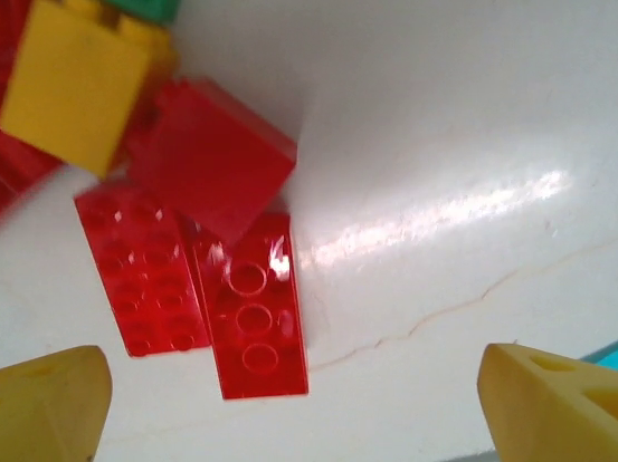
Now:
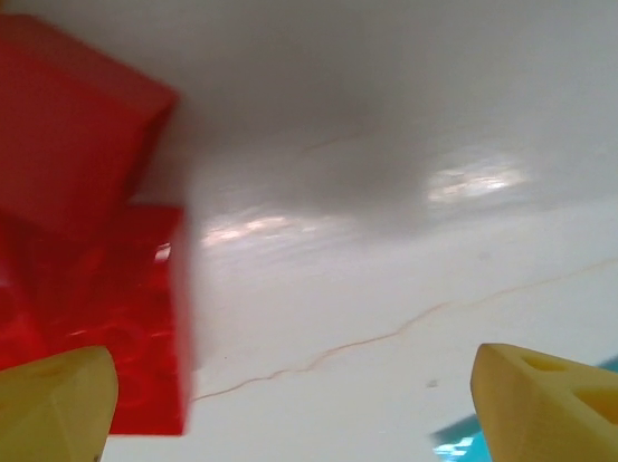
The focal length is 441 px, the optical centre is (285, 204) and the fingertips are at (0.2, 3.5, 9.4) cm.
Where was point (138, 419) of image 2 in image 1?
[273, 381]
